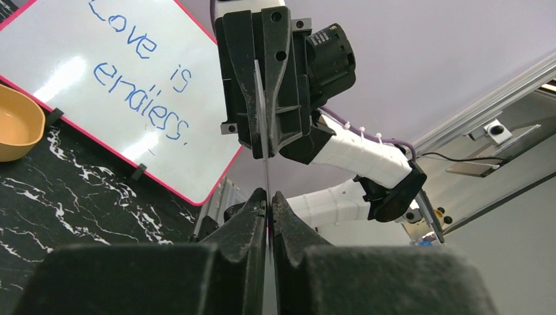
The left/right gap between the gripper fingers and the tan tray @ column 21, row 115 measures 14 in to the left.
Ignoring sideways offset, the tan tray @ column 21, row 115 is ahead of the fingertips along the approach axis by 9 in.
